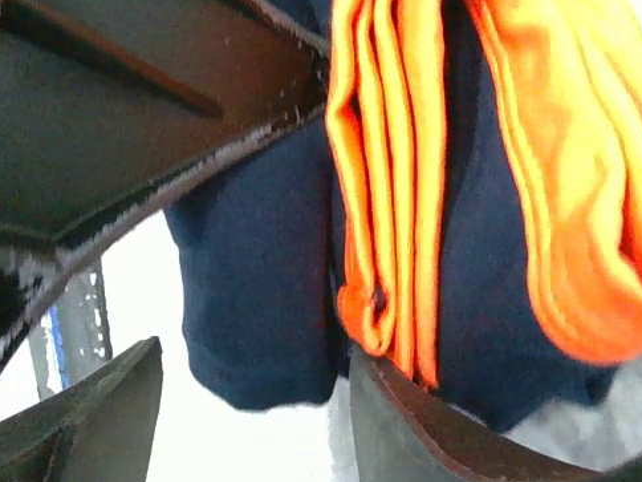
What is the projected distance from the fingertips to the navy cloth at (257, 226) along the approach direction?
0.010 metres.
